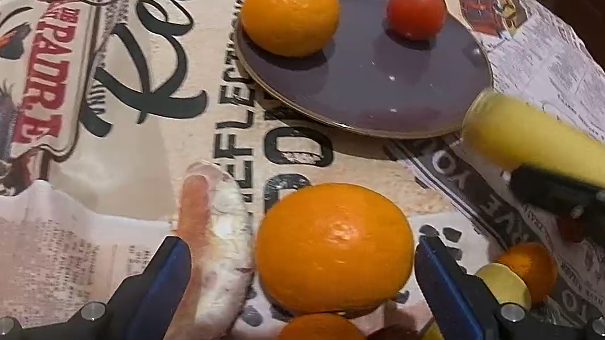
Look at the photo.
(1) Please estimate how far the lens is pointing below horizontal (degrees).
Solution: 59°.
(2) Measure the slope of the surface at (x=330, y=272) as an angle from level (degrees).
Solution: 28°.
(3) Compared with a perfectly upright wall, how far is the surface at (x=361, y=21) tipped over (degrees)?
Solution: 85°.
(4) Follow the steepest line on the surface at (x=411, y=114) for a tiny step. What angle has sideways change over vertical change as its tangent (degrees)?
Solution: 73°.
